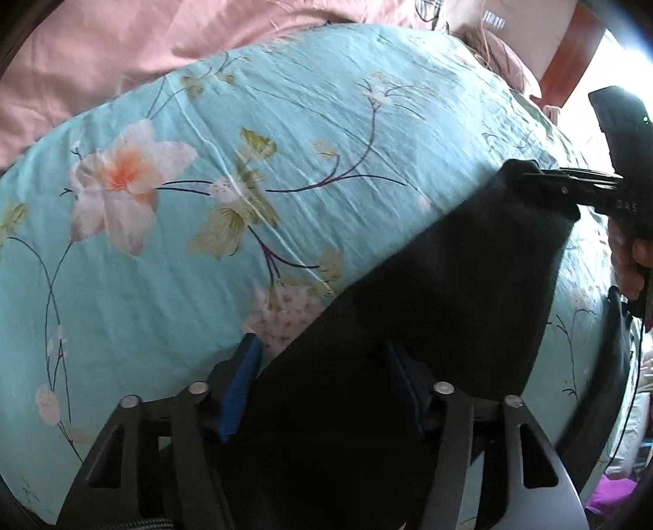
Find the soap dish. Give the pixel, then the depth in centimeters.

no soap dish visible

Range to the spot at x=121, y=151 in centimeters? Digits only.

13

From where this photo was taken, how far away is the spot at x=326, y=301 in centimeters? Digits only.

12

